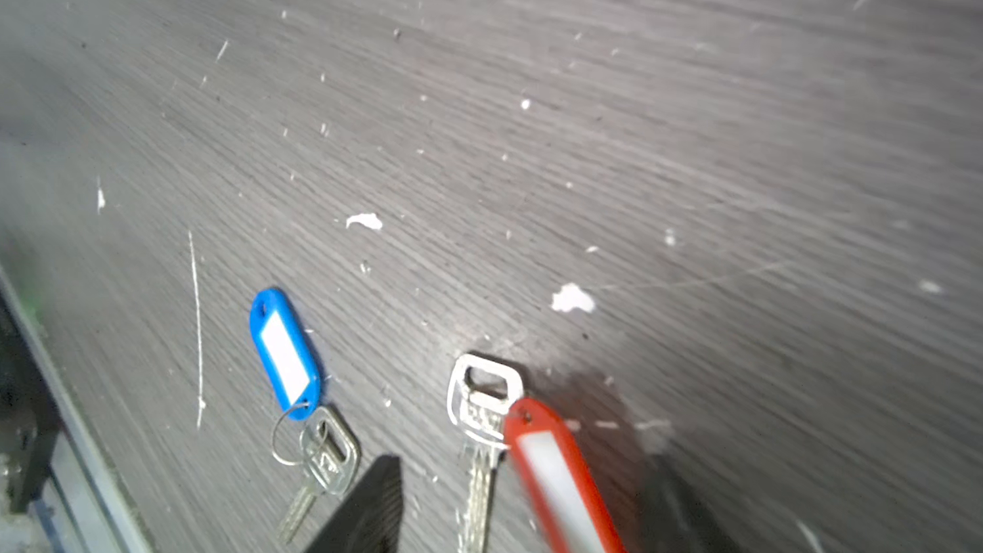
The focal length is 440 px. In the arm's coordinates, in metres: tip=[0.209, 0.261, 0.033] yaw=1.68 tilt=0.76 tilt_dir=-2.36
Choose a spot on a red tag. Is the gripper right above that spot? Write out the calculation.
Red tag: at (568, 500)
Spot straight below the gripper: (544, 453)
Gap right in the image ≈ 0.006 m
Gap up in the image ≈ -0.009 m
Image right, in the arm's axes = (cos(yaw), sin(yaw)) = (cos(1.68), sin(1.68)) = (-0.109, 0.994)
Image up, in the arm's axes = (-sin(yaw), cos(yaw)) = (-0.994, -0.109)
Move = gap right × image right + gap up × image up = 0.006 × (-0.109, 0.994) + (-0.009) × (-0.994, -0.109) = (0.008, 0.007) m
New position = tip + move = (0.209, 0.261) + (0.008, 0.007) = (0.217, 0.268) m
Distance to move = √(0.008² + 0.007²) = 0.011 m
Lined up (within 0.02 m)? 0.011 < 0.02, so yes
